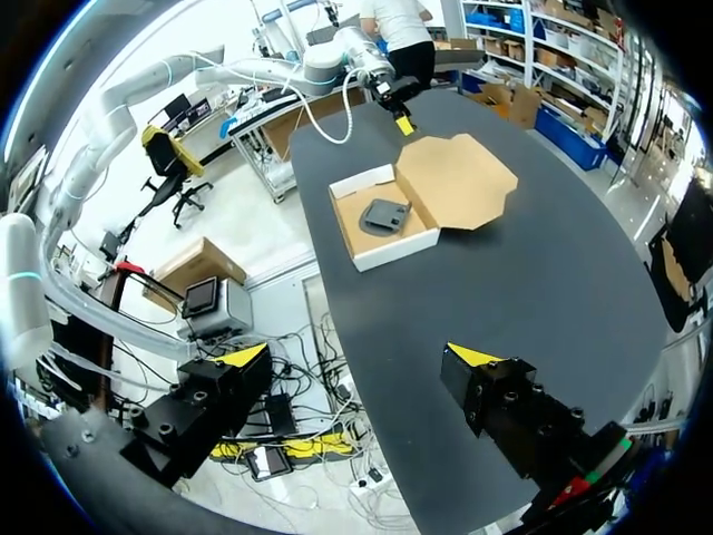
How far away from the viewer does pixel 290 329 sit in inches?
43.10

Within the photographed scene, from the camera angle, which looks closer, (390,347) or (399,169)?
(390,347)

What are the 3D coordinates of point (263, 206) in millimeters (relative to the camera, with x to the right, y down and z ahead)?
(-785, -502, 1771)

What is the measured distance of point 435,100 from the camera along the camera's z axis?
0.682 meters

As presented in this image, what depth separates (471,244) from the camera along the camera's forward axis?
0.368m

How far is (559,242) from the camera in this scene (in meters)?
0.324

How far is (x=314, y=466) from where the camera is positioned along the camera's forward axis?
801mm

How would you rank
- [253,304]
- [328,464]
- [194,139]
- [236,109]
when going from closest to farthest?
[328,464], [253,304], [236,109], [194,139]

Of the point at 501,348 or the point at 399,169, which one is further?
the point at 399,169

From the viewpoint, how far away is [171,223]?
86.72 inches

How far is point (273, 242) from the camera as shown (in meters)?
1.531

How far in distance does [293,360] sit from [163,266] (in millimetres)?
1021

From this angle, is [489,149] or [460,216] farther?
[489,149]

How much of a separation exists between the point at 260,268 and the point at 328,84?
1.246m

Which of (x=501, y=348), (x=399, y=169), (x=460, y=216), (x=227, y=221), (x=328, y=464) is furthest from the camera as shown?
(x=227, y=221)

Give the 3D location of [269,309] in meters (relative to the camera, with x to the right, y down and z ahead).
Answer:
(-0.481, 0.220, 1.178)

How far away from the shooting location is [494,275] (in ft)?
1.089

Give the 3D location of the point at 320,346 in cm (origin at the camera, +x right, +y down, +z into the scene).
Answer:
(-18.4, 36.9, 106.1)

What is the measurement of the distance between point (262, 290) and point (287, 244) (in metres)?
0.377

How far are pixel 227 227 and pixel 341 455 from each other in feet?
6.077

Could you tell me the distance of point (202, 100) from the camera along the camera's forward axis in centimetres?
189.9

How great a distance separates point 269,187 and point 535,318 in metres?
1.724

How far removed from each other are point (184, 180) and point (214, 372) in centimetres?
280.9
